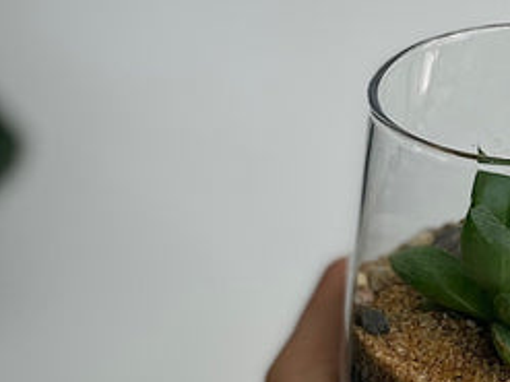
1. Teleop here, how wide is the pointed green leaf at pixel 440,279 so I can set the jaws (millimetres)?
11 mm
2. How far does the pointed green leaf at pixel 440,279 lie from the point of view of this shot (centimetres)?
42.0 cm
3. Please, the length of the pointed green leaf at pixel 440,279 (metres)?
0.026 m
